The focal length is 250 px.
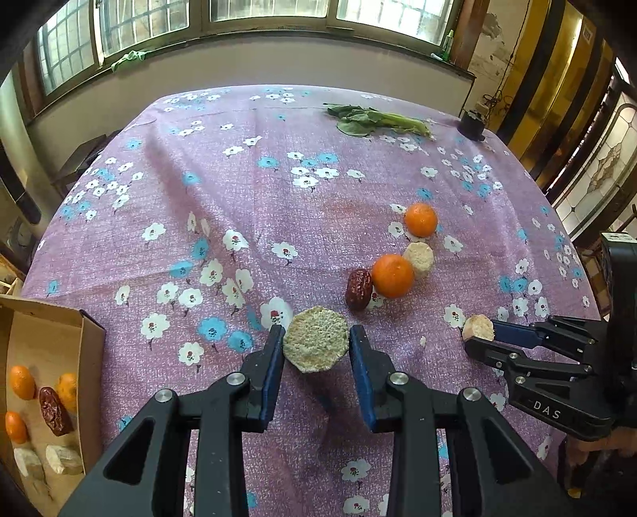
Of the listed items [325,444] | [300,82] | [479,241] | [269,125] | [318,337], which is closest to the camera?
[318,337]

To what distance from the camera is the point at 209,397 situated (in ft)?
0.219

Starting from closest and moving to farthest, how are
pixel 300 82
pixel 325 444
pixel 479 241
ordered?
pixel 325 444 → pixel 479 241 → pixel 300 82

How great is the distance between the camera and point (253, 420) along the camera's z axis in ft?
0.213

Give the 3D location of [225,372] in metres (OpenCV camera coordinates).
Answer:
(-0.065, 0.073, 0.152)

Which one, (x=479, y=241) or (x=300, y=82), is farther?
(x=300, y=82)

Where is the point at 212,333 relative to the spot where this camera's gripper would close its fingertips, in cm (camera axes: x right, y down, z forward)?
(-7.7, 1.4, 3.4)

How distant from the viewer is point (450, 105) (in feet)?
3.237

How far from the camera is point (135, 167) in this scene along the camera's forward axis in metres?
0.260

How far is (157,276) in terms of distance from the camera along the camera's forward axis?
0.182 m

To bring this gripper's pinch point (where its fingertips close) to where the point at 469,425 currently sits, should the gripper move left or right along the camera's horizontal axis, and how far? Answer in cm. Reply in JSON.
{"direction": "right", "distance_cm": 4.5}

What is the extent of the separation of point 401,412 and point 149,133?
0.474 metres

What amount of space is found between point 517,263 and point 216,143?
0.431 meters

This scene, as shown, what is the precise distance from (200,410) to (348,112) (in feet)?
1.420

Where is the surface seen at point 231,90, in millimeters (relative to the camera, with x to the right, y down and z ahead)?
(-188, -386, 405)

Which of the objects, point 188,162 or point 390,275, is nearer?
point 390,275

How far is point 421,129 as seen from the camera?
355 millimetres

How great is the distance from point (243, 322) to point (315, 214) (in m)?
0.123

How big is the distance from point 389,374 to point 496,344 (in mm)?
126

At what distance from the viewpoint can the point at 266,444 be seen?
5.13 inches

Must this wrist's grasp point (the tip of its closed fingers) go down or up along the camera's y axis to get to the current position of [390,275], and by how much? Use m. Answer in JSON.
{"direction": "up", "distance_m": 0.029}

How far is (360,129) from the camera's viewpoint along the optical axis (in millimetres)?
337

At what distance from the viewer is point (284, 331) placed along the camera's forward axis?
11.6 cm

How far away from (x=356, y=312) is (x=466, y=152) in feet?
1.353

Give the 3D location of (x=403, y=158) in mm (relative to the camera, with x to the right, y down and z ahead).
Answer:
(125, -159, 315)

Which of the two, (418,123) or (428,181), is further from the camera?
(418,123)

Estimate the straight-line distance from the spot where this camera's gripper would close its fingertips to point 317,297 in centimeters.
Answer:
6.1
